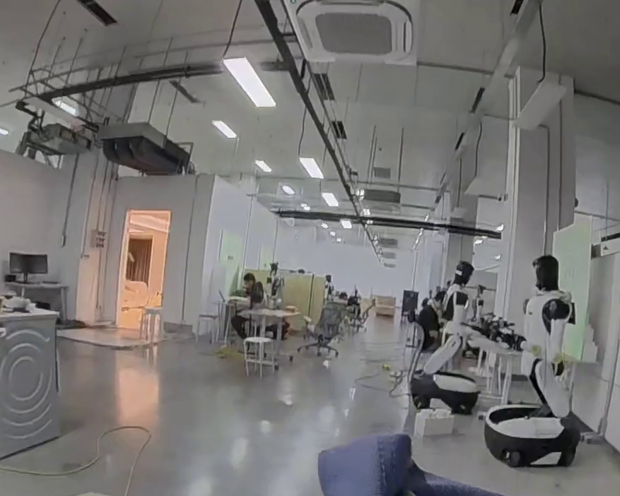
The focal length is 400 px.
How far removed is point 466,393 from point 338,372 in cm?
216.2

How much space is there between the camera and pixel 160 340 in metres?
6.542

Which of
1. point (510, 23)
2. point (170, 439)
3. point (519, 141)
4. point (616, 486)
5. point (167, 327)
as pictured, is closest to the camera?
point (616, 486)

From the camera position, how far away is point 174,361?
522.1 cm

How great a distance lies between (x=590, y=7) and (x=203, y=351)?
7.425 meters

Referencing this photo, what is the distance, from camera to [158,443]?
2551mm

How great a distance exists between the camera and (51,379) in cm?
219.2

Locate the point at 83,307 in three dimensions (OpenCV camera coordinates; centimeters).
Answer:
(-437.7, 96.7, 701.5)

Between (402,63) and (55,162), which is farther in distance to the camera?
(55,162)

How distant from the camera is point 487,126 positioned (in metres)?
7.105

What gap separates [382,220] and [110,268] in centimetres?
545.5

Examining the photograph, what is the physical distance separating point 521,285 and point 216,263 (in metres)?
5.349

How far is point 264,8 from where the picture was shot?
336.0 cm

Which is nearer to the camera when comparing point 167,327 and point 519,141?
point 519,141

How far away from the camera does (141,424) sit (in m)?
2.859

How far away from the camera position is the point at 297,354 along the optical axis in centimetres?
639.6

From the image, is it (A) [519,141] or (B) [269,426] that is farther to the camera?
(A) [519,141]

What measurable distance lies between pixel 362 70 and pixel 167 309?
5644 mm

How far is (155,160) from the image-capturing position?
707.6cm

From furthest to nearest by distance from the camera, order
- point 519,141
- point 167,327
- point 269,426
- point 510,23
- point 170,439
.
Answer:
point 167,327 → point 519,141 → point 510,23 → point 269,426 → point 170,439

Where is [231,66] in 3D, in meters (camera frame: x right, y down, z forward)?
(-0.882, -1.975, 4.112)

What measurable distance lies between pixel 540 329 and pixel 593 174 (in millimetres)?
5081

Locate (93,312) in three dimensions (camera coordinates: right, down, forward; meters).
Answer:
(-4.302, 1.102, 7.261)
